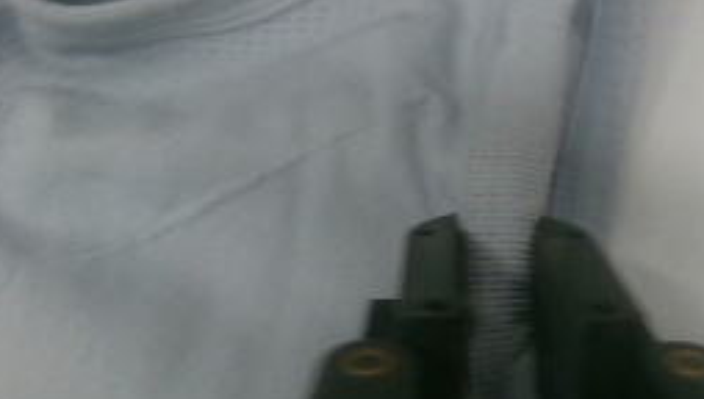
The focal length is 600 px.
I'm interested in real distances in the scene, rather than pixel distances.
direct distance pixel <442, 109>–pixel <109, 311>: 8.8 cm.
estimated depth of pixel <187, 367>: 12.4 cm.
camera-to-pixel <406, 344> distance: 7.4 cm.
pixel <109, 311> distance to camera: 13.9 cm.
depth at pixel <442, 109>: 14.3 cm.
